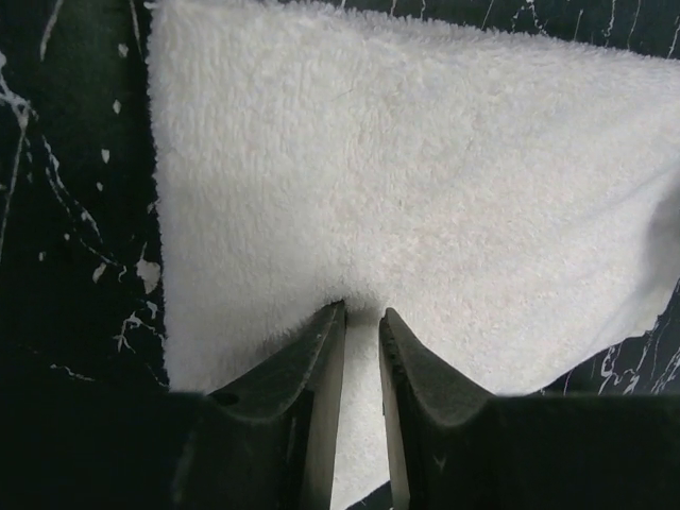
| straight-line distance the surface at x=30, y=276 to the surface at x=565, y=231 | 0.180 metres |
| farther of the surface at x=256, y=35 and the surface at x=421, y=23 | the surface at x=421, y=23 |
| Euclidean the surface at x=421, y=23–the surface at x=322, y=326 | 0.087 metres |
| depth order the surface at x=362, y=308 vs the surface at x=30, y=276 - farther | the surface at x=362, y=308 |
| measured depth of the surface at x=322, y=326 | 0.122 metres |
